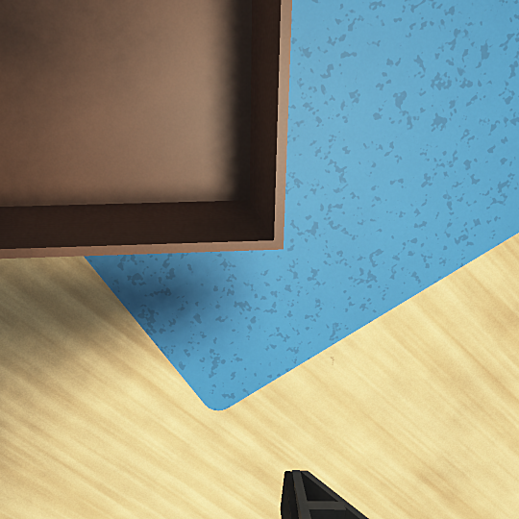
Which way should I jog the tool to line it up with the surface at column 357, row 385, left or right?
right
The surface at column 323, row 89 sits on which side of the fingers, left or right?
right
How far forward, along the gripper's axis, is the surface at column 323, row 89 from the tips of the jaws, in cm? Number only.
15.0
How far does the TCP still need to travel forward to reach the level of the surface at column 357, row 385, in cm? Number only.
12.6
